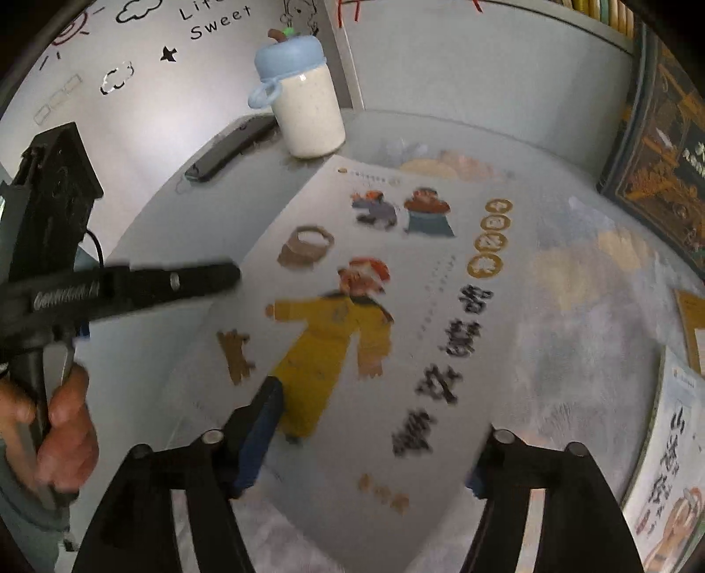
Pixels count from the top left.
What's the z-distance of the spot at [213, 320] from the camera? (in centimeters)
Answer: 15.8 cm.
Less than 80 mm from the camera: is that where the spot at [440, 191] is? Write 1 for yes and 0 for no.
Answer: 0
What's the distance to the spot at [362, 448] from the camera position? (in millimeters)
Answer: 109 mm.
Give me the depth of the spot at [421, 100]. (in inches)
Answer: 9.8 in.
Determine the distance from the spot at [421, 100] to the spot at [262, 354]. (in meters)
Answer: 0.325 m.
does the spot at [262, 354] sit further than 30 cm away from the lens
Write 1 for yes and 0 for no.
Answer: 0
